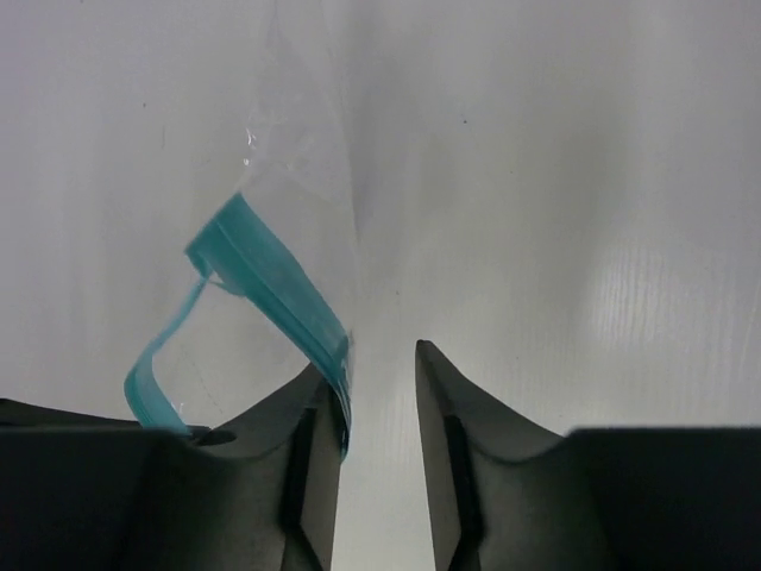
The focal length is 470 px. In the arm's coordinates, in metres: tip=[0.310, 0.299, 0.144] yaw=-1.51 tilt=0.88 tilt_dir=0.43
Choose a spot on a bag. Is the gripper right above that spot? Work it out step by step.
Bag: at (244, 330)
Going straight down, the gripper lands at: (476, 309)
Offset right in the image: about -0.167 m
Offset up in the image: about -0.020 m
Image right, in the arm's axes = (cos(yaw), sin(yaw)) = (cos(-1.51), sin(-1.51)) = (0.061, -0.998)
Image up, in the arm's axes = (-sin(yaw), cos(yaw)) = (0.998, 0.061)
Move = offset right * image right + offset up * image up = -0.167 * (0.061, -0.998) + (-0.020) * (0.998, 0.061) = (-0.030, 0.165) m
Target = tip + move = (0.310, 0.299) + (-0.030, 0.165) = (0.280, 0.464) m
Distance to move = sqrt((-0.030)^2 + 0.165^2) = 0.168 m
Lined up (within 0.02 m)? 0.168 >= 0.02, so no
